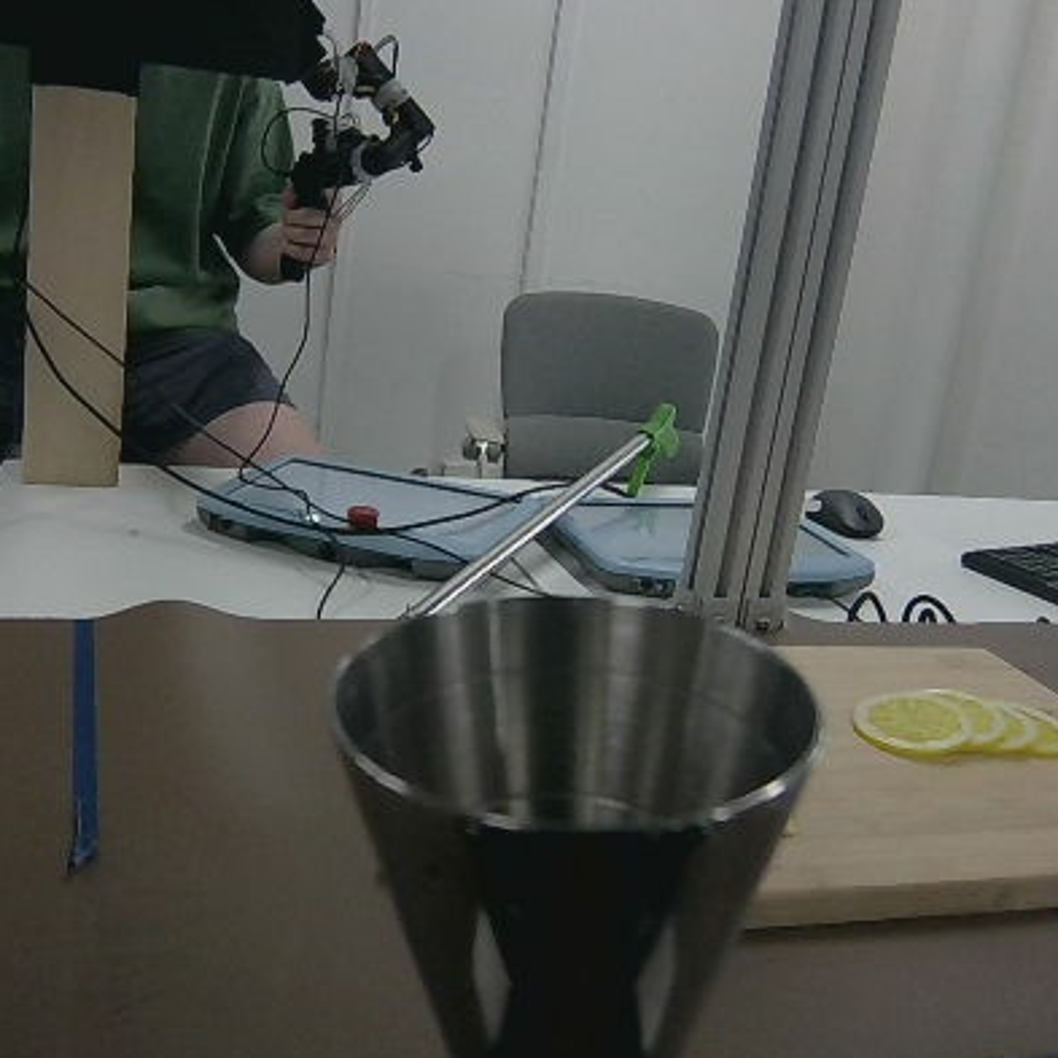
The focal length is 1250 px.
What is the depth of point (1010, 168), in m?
2.624
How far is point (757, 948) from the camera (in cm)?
48.0
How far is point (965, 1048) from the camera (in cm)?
43.8
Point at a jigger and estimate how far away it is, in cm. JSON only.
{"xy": [539, 905], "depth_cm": 15.8}
